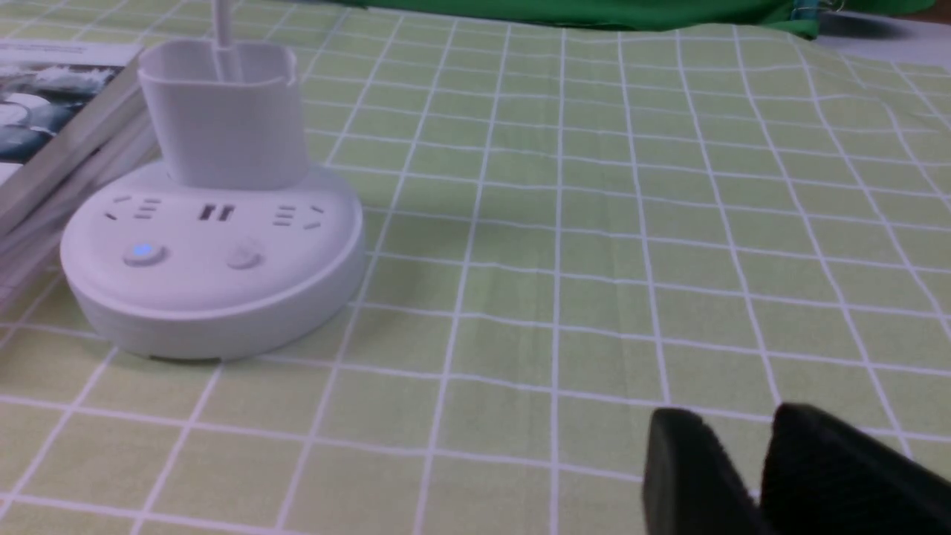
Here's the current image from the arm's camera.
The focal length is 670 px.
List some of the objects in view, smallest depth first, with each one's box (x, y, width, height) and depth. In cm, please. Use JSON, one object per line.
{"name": "white plastic device", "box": [60, 0, 305, 359], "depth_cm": 30.1}
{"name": "magazine", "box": [0, 39, 144, 197], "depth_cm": 37.4}

